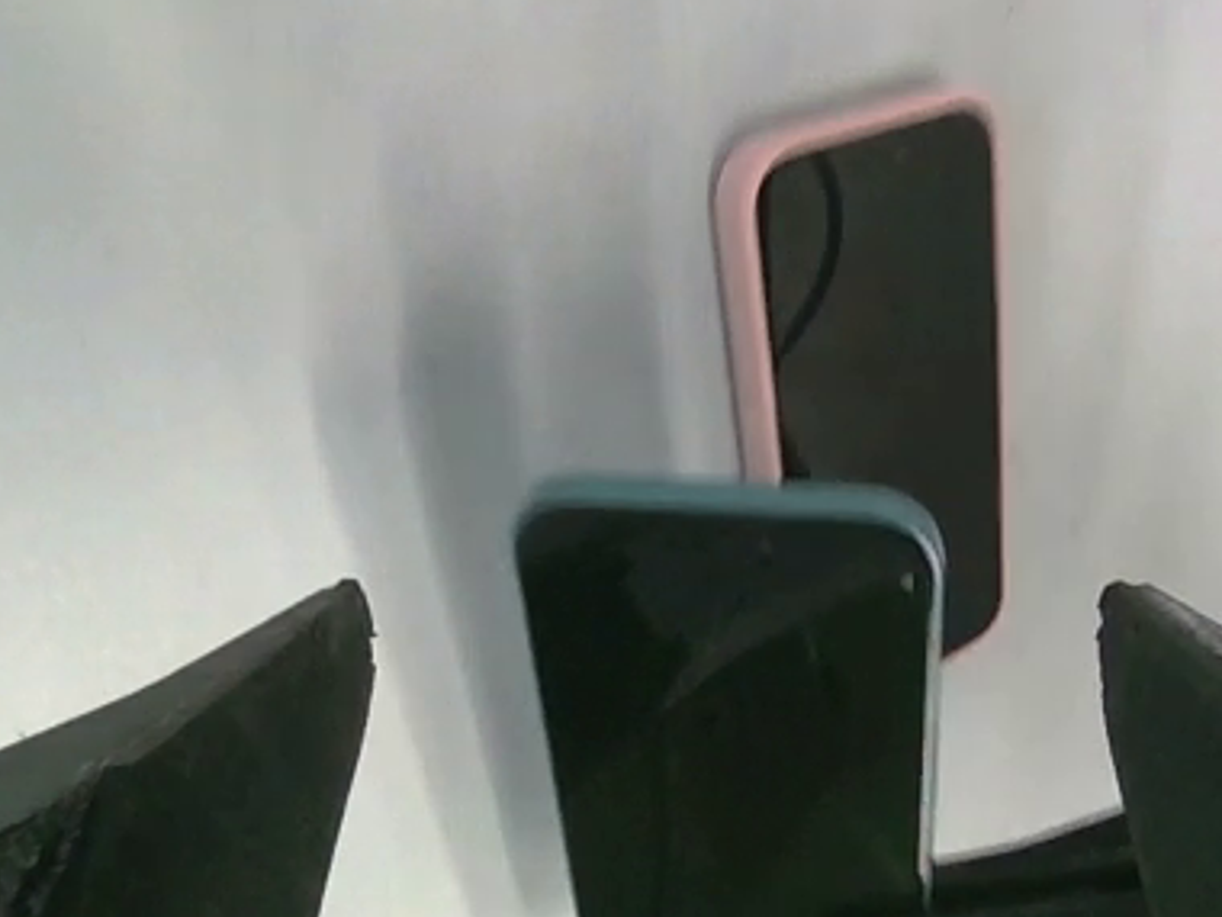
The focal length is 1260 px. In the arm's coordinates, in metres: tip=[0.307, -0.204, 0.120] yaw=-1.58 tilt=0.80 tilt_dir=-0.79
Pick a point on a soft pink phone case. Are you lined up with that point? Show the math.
Soft pink phone case: at (738, 197)
Spot straight below the gripper: (386, 402)
Gap right in the image ≈ 0.074 m
Gap up in the image ≈ 0.032 m
Image right, in the arm's axes = (cos(yaw), sin(yaw)) = (cos(-1.58), sin(-1.58)) = (-0.009, -1.000)
Image up, in the arm's axes = (-sin(yaw), cos(yaw)) = (1.000, -0.009)
Move = gap right · image right + gap up · image up = 0.074 · (-0.009, -1.000) + 0.032 · (1.000, -0.009) = (0.031, -0.074) m
Goal = tip + move = (0.307, -0.204) + (0.031, -0.074) = (0.338, -0.278) m
Distance to move = √(0.031² + (-0.074)²) = 0.080 m
Lined up (within 0.02 m)? 0.080 ≥ 0.02, so no
